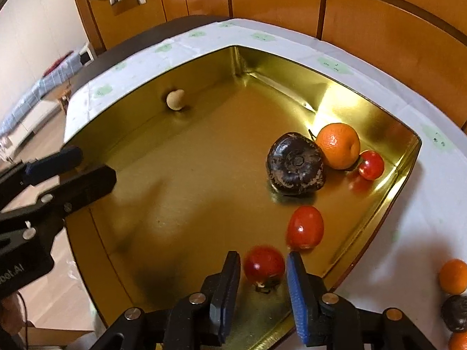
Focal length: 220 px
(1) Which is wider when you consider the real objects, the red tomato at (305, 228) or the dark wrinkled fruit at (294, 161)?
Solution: the dark wrinkled fruit
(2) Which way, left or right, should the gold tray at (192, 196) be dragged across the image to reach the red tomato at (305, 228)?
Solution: right
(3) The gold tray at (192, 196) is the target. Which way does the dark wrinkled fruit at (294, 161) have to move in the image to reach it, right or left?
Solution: left
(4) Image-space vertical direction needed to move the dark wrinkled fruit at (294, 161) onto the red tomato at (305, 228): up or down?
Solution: down
